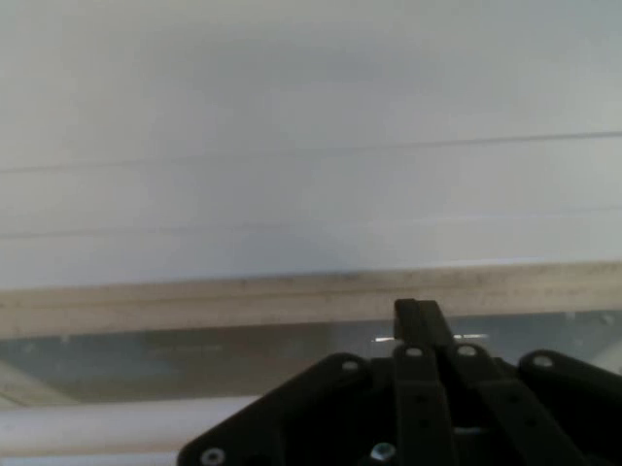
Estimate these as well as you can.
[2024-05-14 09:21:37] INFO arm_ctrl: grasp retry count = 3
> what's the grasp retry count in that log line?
3 retries
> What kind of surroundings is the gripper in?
It's up close to pale, flat panel-like surfaces with a beige edge, and the wider setting can't be seen.
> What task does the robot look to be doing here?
It's not clear; the gripper is just held near some pale panels and isn't visibly handling anything.
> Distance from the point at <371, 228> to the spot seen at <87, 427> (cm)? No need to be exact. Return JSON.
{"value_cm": 12}
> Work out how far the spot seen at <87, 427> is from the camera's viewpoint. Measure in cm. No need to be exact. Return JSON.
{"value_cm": 21}
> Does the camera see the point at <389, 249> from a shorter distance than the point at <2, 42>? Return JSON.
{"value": true}
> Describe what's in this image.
A black gripper with visible screws reaches in from the bottom, in front of a plain whitish panel with a beige strip along its lower edge and a grey, slightly shiny band below that.
